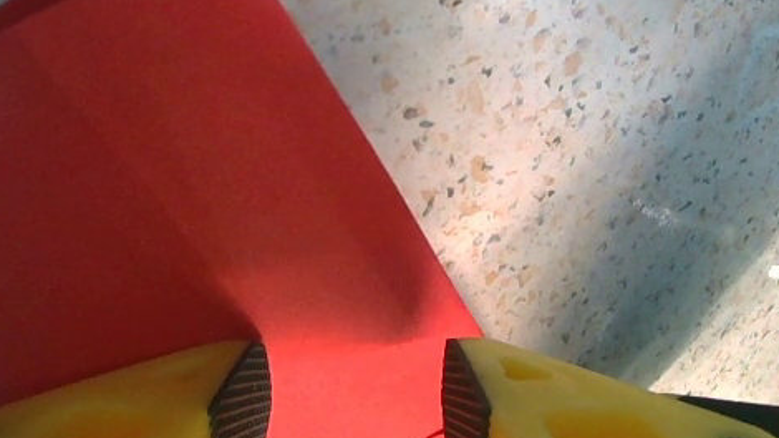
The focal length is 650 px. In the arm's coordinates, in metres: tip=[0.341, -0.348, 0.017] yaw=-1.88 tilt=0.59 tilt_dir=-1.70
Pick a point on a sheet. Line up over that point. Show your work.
Sheet: pixel (108, 198)
Spot straight below the gripper: (333, 351)
Error right in the picture: about -0.029 m
Error up in the picture: about 0.034 m
Picture right, in the arm's axes = (cos(yaw), sin(yaw)) = (cos(-1.88), sin(-1.88)) = (-0.304, -0.953)
Picture up, in the arm's axes = (-sin(yaw), cos(yaw)) = (0.953, -0.304)
Move = error right * picture right + error up * picture up = -0.029 * (-0.304, -0.953) + 0.034 * (0.953, -0.304) = (0.041, 0.017) m
Target = tip + move = (0.341, -0.348) + (0.041, 0.017) = (0.382, -0.331) m
Distance to move = sqrt(0.041^2 + 0.017^2) = 0.044 m
Lined up already (within 0.02 m)? 0.044 >= 0.02, so no
